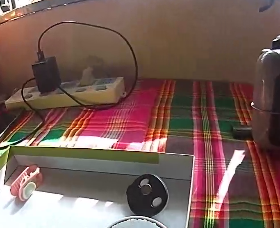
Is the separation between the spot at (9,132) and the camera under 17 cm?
no
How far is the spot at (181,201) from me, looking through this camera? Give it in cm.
23.8 cm
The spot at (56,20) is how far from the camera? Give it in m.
0.538 m
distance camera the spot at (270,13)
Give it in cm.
42.7 cm
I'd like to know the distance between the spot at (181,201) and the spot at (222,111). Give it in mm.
219 mm
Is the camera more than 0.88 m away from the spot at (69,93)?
no
